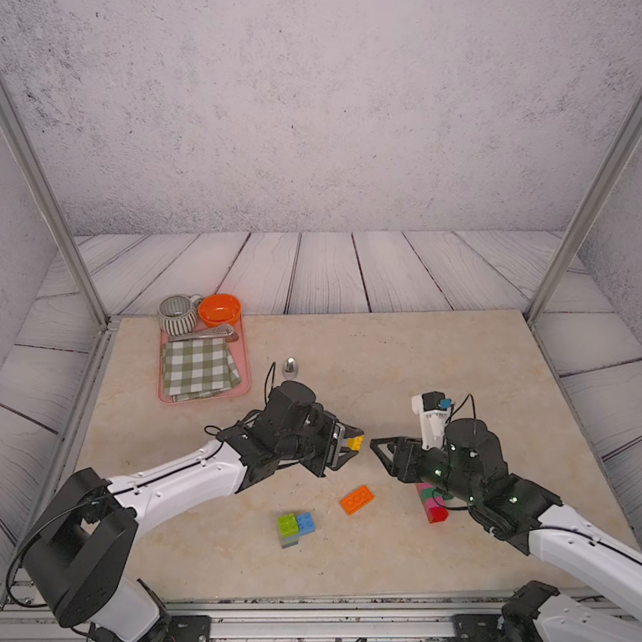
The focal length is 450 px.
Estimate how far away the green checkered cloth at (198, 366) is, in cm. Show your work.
Endpoints: (162, 373), (235, 359)
True span ~ 18.1 cm
Apparent span = sqrt((235 - 162)**2 + (373 - 359)**2) = 74 px
Depth = focal length * true span / apparent span = 450 * 18.1 / 74 = 110.1 cm
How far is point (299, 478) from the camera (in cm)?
93.8
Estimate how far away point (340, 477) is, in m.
0.940
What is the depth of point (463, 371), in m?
1.120
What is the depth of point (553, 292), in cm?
117.9
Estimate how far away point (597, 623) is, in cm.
57.0
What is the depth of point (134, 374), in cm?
111.9
